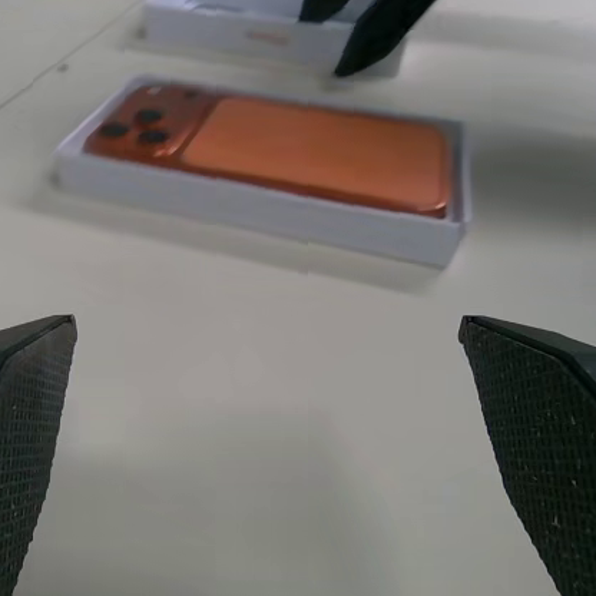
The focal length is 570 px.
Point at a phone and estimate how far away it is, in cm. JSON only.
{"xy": [361, 159], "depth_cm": 24.4}
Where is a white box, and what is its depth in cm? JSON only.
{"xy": [370, 231], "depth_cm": 22.3}
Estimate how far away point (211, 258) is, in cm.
22.5
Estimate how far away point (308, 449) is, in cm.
15.4
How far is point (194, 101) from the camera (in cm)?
27.8
